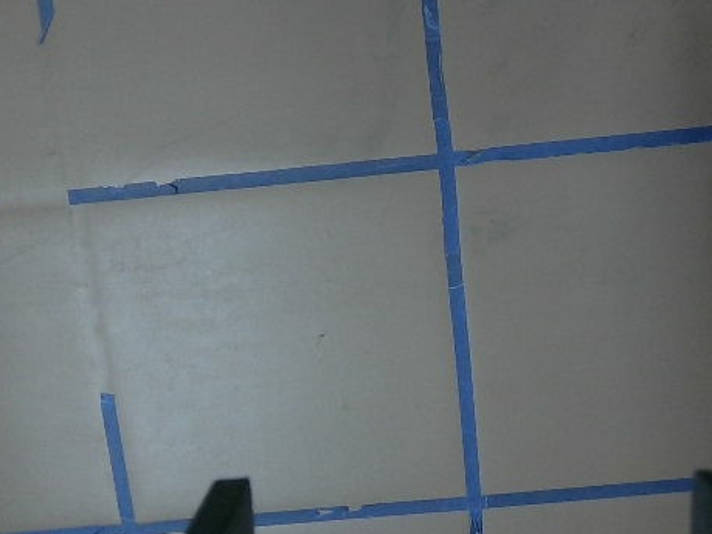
Q1. Give the depth of the surface at <663, 312> relative to the camera.
A1. Approximately 469 mm.

Q2. what is distance between the surface at <608, 187> and the surface at <663, 312>
A2. 93 mm or so.

Q3. I'd like the distance from the camera to the surface at <667, 426>.
A3. 484 mm from the camera.

Q4. What's the z-distance of the surface at <27, 13> from the camera?
A4. Maybe 471 mm.

Q5. I need to know if the surface at <75, 126> is closer than 1000 mm to the camera. Reply YES or NO.
A5. YES

Q6. Is the gap between the camera and the surface at <467, 95> smaller than 600 mm? Reply YES or NO.
A6. YES

Q7. What distance is there between the surface at <667, 426> and the surface at <467, 95>?
A7. Close to 263 mm.

